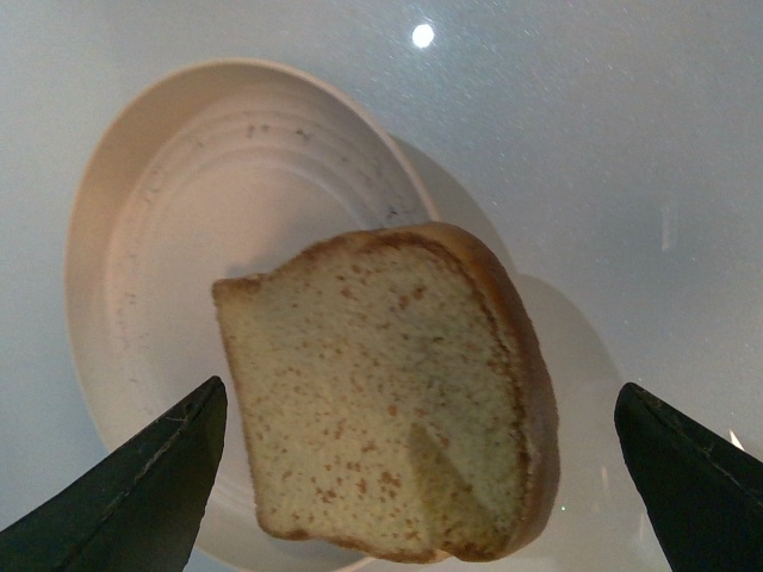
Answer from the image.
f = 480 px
Which way must you shift to be aligned with the plate seen at (178, 238): left or right? That's left.
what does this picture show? a slice of bread sits partly over a pale round plate on a light surface, with dark gripper fingers at the bottom corners.
After going 300 millimetres forward, am I still short of the plate seen at (178, 238)? no
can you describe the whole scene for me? a pale round plate rests on a smooth, light grey surface, with a browned slice of bread overlapping its edge. two dark gripper fingers poke in from the bottom left and bottom right, on either side of the bread. a small bright reflection shows on the surface near the top.
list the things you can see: bread slice, plate, gripper fingers, light tabletop
